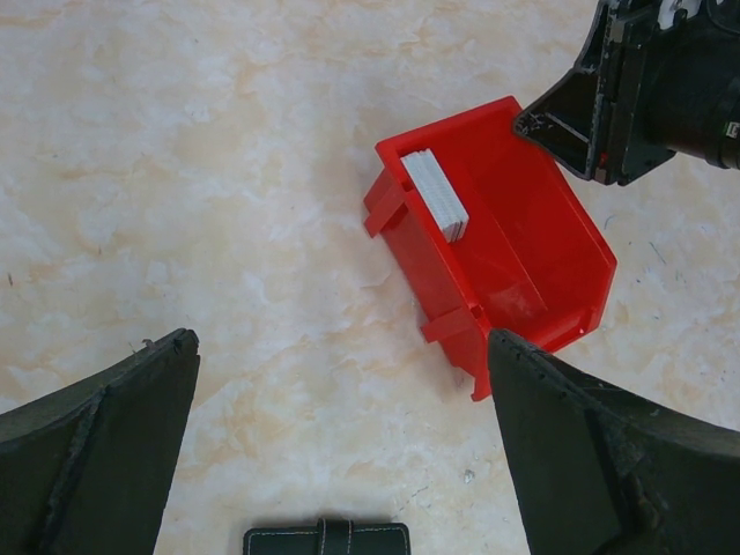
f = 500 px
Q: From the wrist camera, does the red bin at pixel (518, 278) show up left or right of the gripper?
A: right
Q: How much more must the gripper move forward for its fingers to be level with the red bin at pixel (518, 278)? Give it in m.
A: 0.174
